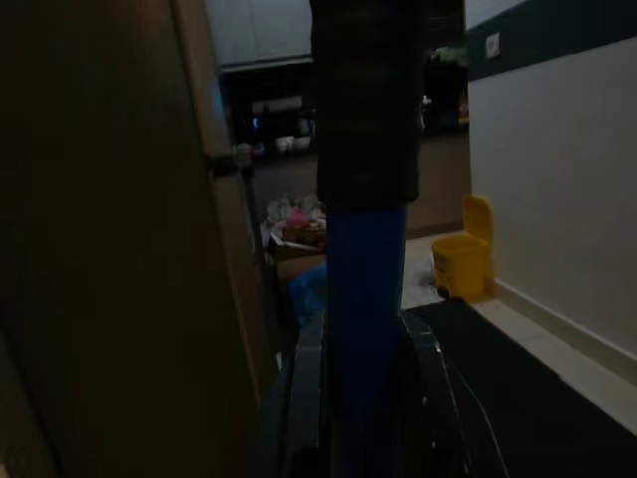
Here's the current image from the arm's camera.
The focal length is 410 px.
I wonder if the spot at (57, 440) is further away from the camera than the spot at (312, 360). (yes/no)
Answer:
yes
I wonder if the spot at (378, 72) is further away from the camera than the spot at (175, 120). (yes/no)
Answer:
no
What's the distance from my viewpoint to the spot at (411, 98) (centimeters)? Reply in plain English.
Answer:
7 centimeters.
